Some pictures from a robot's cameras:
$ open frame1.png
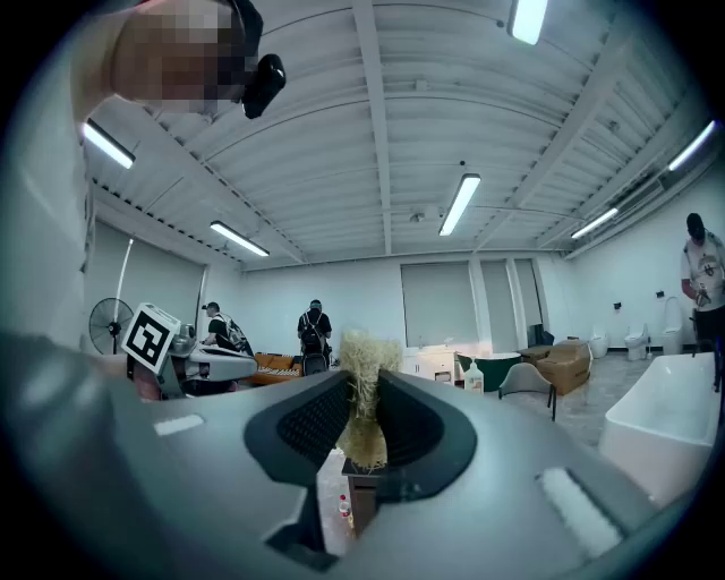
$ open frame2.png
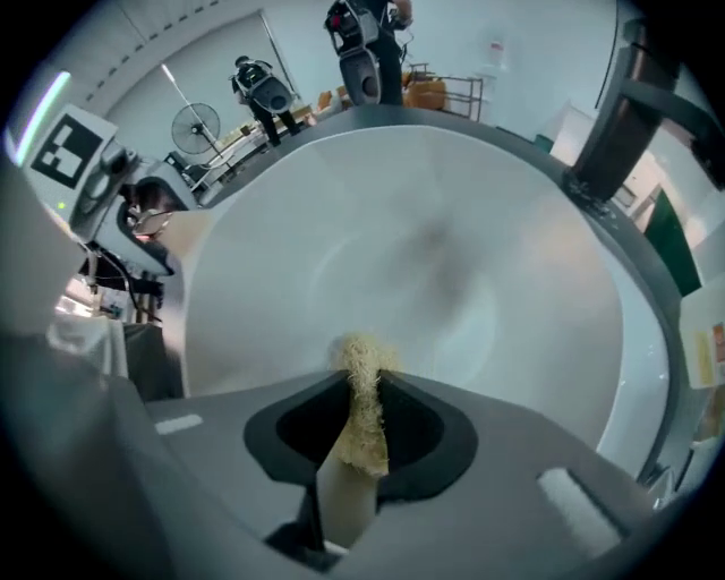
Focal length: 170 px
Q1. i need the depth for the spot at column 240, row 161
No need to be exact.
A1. The z-distance from the camera to the spot at column 240, row 161 is 2.3 meters.

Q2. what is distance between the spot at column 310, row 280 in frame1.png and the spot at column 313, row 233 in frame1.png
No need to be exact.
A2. The distance of the spot at column 310, row 280 in frame1.png from the spot at column 313, row 233 in frame1.png is about 1.2 meters.

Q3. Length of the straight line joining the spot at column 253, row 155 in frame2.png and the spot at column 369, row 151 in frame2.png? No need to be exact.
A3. The estimated distance from the spot at column 369, row 151 in frame2.png to the spot at column 253, row 155 in frame2.png is 3.8 meters.

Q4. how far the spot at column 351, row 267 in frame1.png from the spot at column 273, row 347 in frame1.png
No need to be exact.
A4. Taking depth into account, the spot at column 351, row 267 in frame1.png and the spot at column 273, row 347 in frame1.png are 2.5 meters apart.

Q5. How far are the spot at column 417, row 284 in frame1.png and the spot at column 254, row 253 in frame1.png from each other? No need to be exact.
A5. From the spot at column 417, row 284 in frame1.png to the spot at column 254, row 253 in frame1.png it is 3.7 meters.

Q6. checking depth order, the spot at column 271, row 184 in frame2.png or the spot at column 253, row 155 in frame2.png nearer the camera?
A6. In the depth comparison of the spot at column 271, row 184 in frame2.png and the spot at column 253, row 155 in frame2.png, the closer one is the spot at column 271, row 184 in frame2.png.

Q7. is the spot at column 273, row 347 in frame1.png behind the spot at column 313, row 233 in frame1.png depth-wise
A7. Yes.

